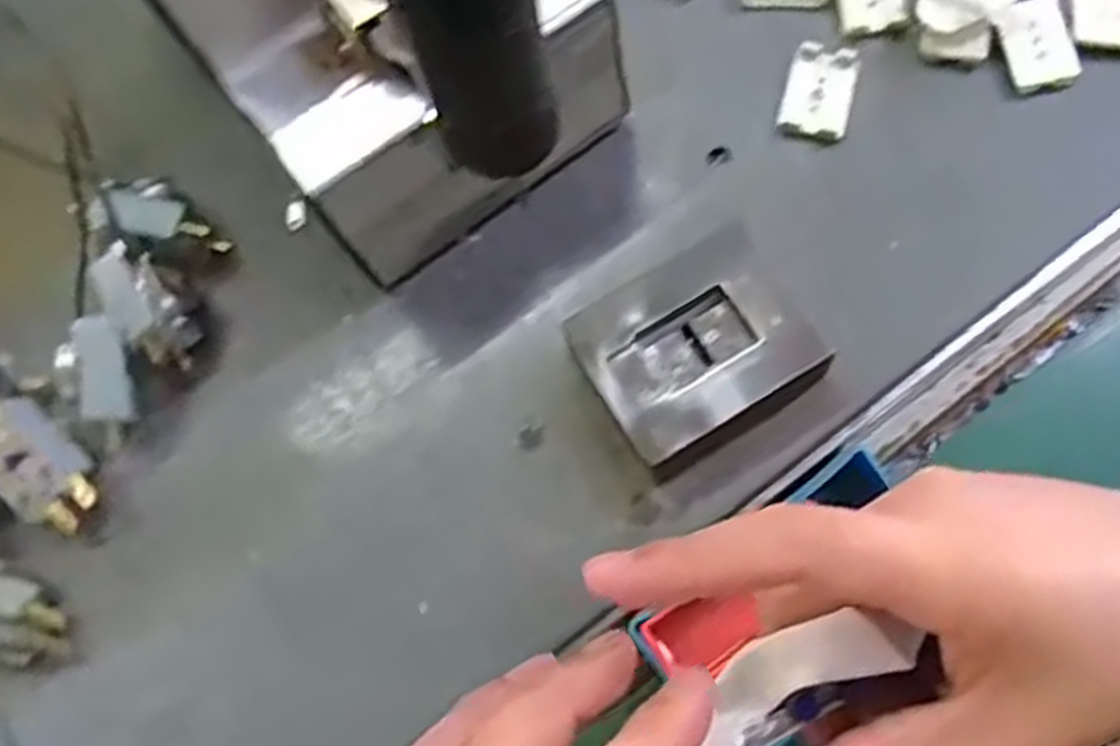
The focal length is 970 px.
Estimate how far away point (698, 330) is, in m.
0.354
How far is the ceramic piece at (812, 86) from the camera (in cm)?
40.4
